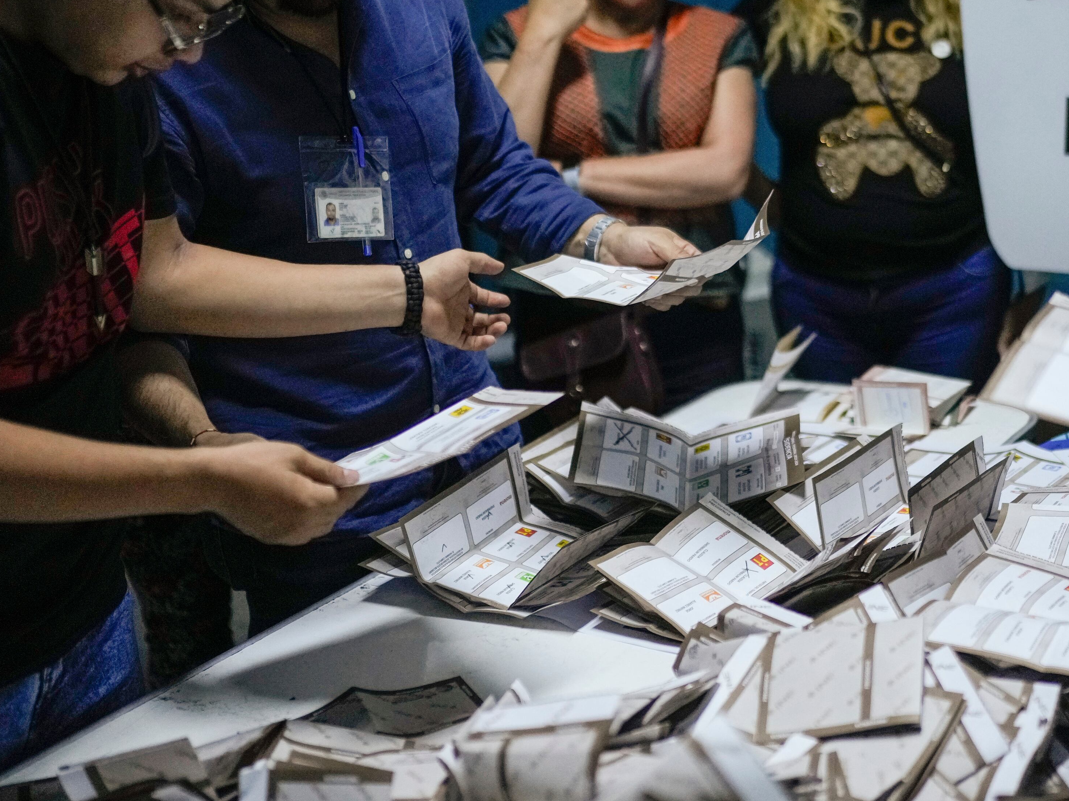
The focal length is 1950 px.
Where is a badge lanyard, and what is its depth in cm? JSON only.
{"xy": [344, 163], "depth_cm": 194.2}
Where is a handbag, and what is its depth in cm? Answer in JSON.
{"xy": [598, 363], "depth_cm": 251.6}
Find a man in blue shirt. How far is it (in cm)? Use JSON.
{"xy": [349, 139], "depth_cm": 194.5}
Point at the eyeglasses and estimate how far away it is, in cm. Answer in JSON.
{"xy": [165, 19], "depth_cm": 158.2}
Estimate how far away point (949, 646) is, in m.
1.669
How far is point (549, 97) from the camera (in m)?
2.795
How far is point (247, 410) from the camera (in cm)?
196.1
